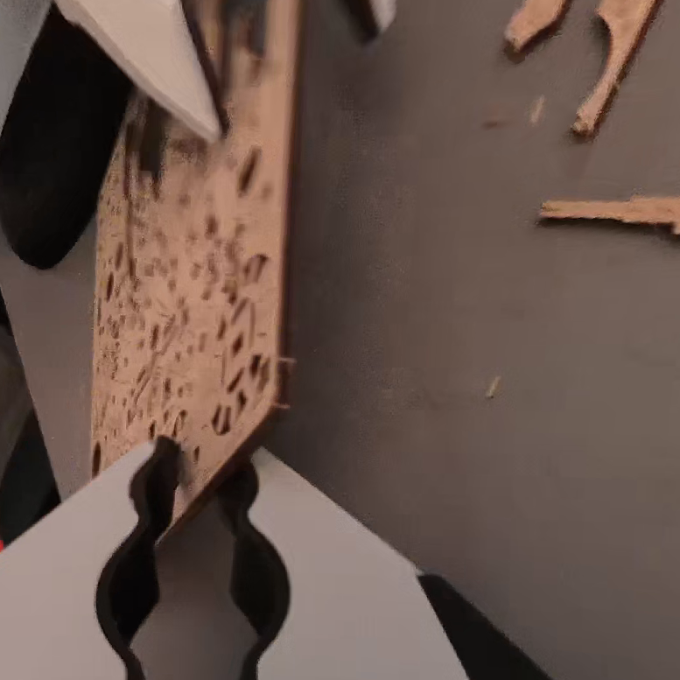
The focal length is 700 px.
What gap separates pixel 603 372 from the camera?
5.44 inches

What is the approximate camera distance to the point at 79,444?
10.30 inches

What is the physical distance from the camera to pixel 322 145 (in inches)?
8.53

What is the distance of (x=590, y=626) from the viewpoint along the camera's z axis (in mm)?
122

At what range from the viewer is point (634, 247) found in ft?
0.473

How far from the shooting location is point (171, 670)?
0.183 metres

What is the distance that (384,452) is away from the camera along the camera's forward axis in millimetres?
163

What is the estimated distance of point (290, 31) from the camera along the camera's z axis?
5.71 inches

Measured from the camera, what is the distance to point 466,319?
16.2 centimetres
